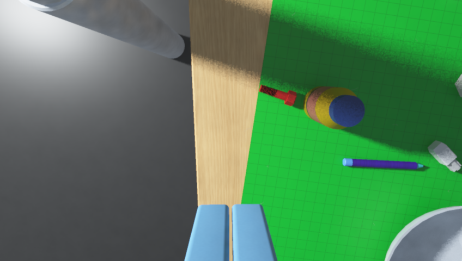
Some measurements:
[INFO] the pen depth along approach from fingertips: 269 mm
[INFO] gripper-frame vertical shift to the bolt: 35 mm up
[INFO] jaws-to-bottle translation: 98 mm right, 26 mm up and 186 mm forward
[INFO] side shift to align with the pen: 189 mm right
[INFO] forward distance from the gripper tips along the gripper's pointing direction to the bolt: 265 mm
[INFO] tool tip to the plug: 374 mm
